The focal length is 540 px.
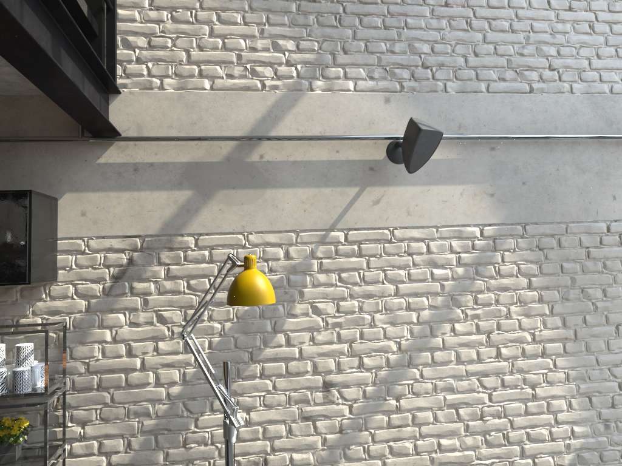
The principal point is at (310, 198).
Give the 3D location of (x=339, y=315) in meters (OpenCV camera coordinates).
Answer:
(0.16, 0.65, 2.94)

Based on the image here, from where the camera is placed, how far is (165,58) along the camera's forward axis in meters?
2.94

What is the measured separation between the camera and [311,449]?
9.36 ft

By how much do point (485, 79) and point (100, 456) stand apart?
295cm

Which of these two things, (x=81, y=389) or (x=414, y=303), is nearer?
(x=81, y=389)

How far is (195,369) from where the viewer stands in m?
2.80

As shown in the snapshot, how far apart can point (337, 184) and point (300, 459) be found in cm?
148

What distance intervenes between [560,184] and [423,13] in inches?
51.7

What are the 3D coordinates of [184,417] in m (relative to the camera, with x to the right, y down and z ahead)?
(-0.65, 1.13, 2.77)

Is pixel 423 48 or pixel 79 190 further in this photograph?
pixel 423 48

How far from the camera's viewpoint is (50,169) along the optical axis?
2788mm

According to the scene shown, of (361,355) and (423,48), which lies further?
(423,48)

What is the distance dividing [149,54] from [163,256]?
110 cm

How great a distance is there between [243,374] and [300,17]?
6.57 ft

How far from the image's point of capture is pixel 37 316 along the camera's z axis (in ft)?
8.90

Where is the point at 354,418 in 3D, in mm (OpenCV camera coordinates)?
(234, 1193, 2901)

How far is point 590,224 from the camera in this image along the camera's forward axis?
3.23 metres

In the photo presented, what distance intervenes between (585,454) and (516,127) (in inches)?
76.0

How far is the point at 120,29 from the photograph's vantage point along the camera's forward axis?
2915 mm

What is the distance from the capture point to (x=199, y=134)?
2924mm

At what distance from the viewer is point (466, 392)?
9.88ft
